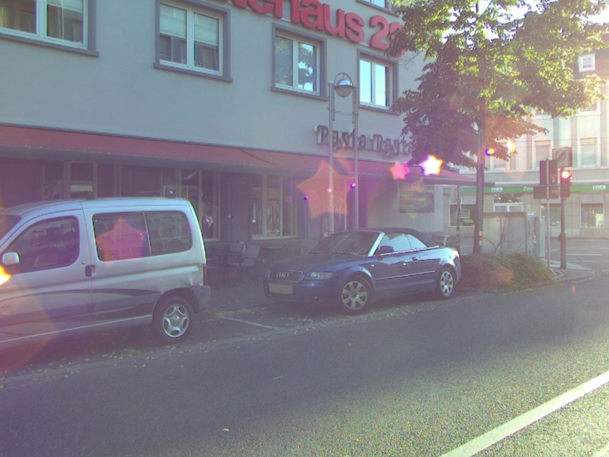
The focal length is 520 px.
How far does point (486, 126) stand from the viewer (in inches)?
574

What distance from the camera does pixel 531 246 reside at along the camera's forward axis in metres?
14.9

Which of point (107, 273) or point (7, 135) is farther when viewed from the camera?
point (7, 135)

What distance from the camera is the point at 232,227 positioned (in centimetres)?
1243

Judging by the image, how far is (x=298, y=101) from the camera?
13.9m

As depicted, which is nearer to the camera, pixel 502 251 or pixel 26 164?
pixel 26 164

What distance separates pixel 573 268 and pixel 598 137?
93.5 ft

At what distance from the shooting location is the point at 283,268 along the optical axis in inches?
333

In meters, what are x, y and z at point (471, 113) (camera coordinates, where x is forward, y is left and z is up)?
(14.63, -4.53, 3.04)

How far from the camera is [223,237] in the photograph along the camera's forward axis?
12.2 metres

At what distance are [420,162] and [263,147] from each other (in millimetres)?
4287

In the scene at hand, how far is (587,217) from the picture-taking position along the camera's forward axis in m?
39.9

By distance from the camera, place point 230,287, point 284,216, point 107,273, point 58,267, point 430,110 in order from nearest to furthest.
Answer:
point 58,267 < point 107,273 < point 230,287 < point 430,110 < point 284,216

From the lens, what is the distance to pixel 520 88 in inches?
467

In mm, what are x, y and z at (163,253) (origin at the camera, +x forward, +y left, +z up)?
(6179, 1728, -297)

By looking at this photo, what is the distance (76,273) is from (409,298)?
6160 millimetres

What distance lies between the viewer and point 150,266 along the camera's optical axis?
605 centimetres

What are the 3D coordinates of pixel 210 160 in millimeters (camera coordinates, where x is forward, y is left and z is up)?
(9666, 1813, 1251)

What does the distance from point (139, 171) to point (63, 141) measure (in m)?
2.56

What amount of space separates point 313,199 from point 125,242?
28.0 feet

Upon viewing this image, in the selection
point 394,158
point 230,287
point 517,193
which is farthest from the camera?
point 517,193

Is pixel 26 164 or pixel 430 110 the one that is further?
pixel 430 110

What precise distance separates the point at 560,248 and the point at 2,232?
2351 centimetres
